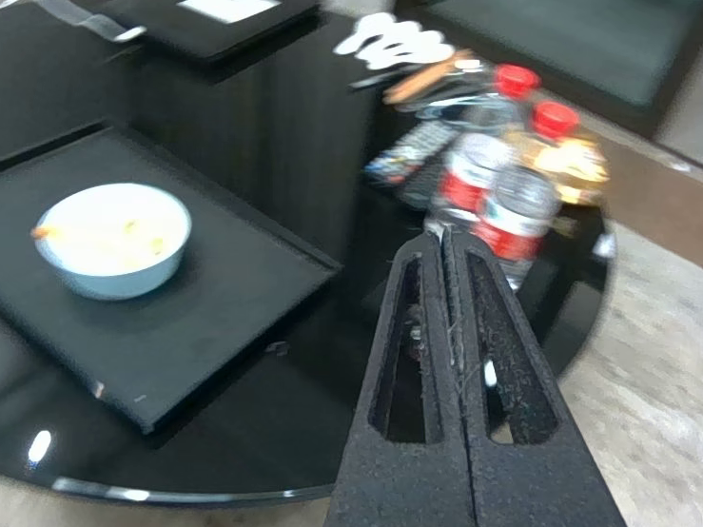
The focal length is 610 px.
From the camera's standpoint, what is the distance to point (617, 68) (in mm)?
1892

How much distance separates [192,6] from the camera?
101.4 centimetres

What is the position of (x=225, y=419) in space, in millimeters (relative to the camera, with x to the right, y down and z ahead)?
(-97, 123, 489)

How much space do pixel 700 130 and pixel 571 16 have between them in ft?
1.933

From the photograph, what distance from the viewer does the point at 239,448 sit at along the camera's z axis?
472 mm

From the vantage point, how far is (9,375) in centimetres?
49.1

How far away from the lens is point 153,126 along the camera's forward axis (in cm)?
77.8

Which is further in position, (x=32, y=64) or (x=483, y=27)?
(x=483, y=27)

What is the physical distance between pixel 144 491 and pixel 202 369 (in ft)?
0.357

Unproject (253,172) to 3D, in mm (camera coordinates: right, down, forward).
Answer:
(-114, -107, 740)

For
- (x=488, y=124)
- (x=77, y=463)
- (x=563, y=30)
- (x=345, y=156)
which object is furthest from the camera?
(x=563, y=30)

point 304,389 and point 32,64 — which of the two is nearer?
point 304,389

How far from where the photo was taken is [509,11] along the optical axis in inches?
81.11

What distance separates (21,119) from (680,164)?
1.783 m

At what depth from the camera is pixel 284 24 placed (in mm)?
1032

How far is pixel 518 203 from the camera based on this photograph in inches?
21.88

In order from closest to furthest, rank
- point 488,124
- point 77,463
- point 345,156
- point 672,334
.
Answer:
point 77,463 → point 488,124 → point 345,156 → point 672,334

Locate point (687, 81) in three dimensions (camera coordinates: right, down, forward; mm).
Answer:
(992, -537, 1744)

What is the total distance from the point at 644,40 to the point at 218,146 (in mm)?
1569

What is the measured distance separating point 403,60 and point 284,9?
223 millimetres

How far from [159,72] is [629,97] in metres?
1.559

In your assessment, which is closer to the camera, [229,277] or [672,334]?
[229,277]

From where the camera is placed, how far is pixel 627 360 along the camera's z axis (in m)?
1.195
